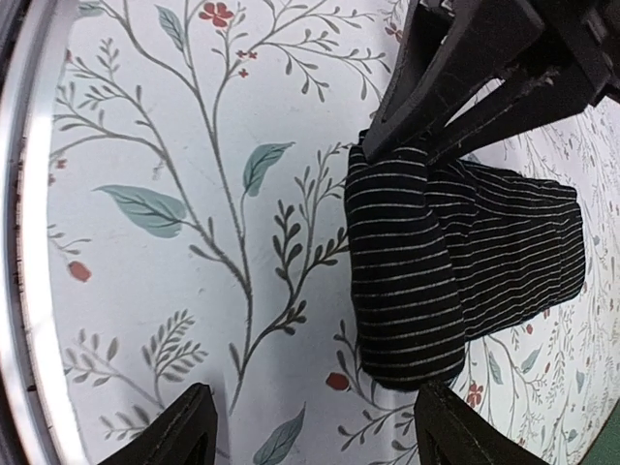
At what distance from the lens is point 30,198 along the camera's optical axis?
0.280ft

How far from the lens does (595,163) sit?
0.956 feet

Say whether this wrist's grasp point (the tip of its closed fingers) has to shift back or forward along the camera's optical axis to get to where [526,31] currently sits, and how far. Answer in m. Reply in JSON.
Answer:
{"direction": "back", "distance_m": 0.031}

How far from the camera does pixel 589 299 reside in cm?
23.4

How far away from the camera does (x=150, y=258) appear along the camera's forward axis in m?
0.102

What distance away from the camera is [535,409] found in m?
0.179

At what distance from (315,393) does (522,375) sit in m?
0.153

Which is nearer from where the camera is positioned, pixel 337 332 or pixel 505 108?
pixel 505 108

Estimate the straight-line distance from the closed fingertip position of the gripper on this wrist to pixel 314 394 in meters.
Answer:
0.027

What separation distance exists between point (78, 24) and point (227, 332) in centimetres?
14.1

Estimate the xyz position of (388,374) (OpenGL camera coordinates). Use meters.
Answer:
(0.027, -0.051, -0.106)

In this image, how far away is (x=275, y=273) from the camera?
0.389 feet

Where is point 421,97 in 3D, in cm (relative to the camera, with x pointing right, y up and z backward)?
(3.3, 4.0, -9.0)

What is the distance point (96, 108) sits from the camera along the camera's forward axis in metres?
0.099

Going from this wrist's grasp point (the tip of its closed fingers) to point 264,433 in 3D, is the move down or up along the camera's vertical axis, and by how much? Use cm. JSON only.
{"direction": "down", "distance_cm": 2.4}

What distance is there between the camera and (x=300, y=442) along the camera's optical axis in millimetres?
112

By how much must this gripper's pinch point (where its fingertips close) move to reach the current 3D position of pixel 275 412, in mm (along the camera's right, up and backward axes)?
(-15, -16, -17)

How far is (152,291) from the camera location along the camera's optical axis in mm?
100

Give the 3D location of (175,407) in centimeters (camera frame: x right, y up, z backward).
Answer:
(-3.6, -4.7, -7.4)

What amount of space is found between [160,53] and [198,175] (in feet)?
0.183

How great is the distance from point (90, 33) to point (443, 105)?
13.9 centimetres

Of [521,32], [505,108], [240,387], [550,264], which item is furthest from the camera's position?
[550,264]

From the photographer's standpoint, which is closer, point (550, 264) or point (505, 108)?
point (505, 108)

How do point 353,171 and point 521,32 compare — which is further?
point 353,171

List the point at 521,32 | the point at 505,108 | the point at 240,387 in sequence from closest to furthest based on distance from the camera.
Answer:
1. the point at 521,32
2. the point at 505,108
3. the point at 240,387

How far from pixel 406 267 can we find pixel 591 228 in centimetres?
29.5

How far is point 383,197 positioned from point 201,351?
0.082 metres
